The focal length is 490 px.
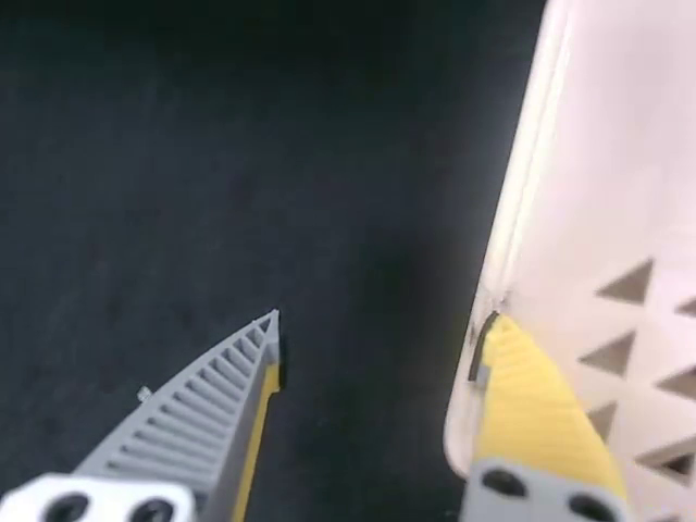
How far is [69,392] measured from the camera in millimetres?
176

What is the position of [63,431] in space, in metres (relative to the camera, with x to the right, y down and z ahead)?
(-0.097, 0.063, 0.176)

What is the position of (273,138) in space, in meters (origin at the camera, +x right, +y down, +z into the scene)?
(-0.021, -0.039, 0.165)

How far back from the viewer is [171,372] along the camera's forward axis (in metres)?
0.172

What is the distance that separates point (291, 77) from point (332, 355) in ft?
0.305

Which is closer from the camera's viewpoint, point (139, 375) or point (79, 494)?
point (79, 494)

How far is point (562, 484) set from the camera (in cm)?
7.6

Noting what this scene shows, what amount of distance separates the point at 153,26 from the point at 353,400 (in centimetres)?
14.5

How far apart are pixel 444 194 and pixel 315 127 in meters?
0.048

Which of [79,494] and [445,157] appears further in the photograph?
[445,157]

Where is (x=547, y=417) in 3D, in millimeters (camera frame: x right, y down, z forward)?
(40, 31, 94)

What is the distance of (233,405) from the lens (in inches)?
3.78

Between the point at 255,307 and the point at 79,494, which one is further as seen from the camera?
the point at 255,307

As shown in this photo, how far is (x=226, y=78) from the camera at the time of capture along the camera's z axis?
16.8cm

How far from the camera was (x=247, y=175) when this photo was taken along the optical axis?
0.166 metres

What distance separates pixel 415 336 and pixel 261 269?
0.183ft

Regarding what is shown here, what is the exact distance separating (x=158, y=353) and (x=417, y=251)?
96 millimetres

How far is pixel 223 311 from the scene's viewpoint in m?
0.167

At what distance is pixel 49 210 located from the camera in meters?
0.175

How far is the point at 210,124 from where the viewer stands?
167 mm

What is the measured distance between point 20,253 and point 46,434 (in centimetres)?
6.5
